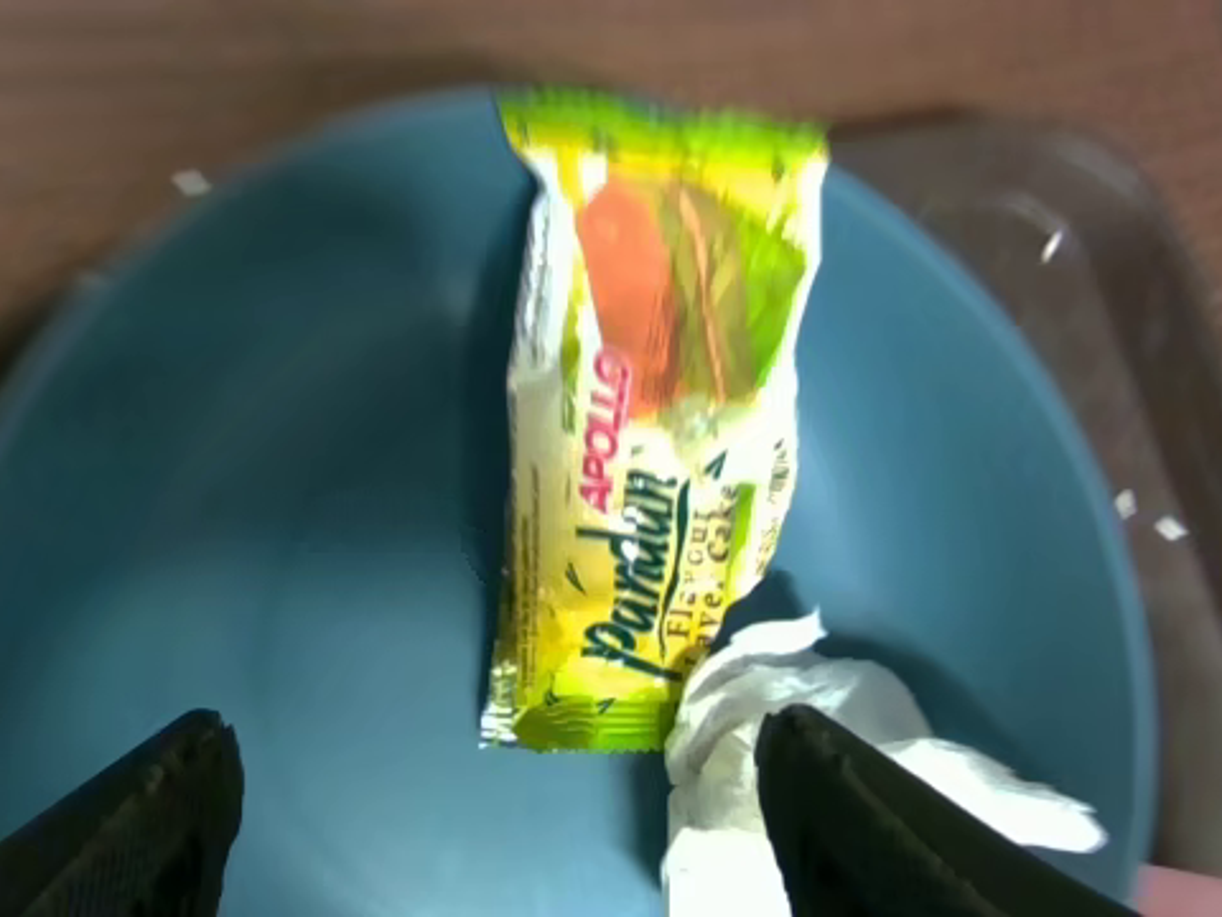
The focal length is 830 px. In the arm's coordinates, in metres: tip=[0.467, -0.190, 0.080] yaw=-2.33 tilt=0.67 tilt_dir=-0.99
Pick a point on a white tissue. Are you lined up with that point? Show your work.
White tissue: at (759, 676)
Where the gripper would land if it went straight down: (418, 693)
Gap right in the picture ≈ 0.067 m
Gap up in the picture ≈ 0.005 m
Picture right, in the arm's axes = (cos(yaw), sin(yaw)) = (cos(-2.33), sin(-2.33)) = (-0.688, -0.725)
Picture up, in the arm's axes = (-sin(yaw), cos(yaw)) = (0.725, -0.688)
Move = gap right · picture right + gap up · picture up = 0.067 · (-0.688, -0.725) + 0.005 · (0.725, -0.688) = (-0.042, -0.052) m
Goal = tip + move = (0.467, -0.190) + (-0.042, -0.052) = (0.425, -0.242) m
Distance to move = √((-0.042)² + (-0.052)²) = 0.067 m
Lined up (within 0.02 m)? 0.067 ≥ 0.02, so no
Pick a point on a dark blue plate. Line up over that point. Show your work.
Dark blue plate: at (217, 546)
Where the gripper would land if it went straight down: (418, 693)
Gap right in the picture ≈ -0.041 m
Gap up in the picture ≈ 0.029 m
Picture right, in the arm's axes = (cos(yaw), sin(yaw)) = (cos(-2.33), sin(-2.33)) = (-0.688, -0.725)
Picture up, in the arm's axes = (-sin(yaw), cos(yaw)) = (0.725, -0.688)
Move = gap right · picture right + gap up · picture up = -0.041 · (-0.688, -0.725) + 0.029 · (0.725, -0.688) = (0.049, 0.010) m
Goal = tip + move = (0.467, -0.190) + (0.049, 0.010) = (0.516, -0.180) m
Distance to move = √(0.049² + 0.010²) = 0.050 m
Lined up before the move (within 0.02 m)? 0.050 ≥ 0.02, so no
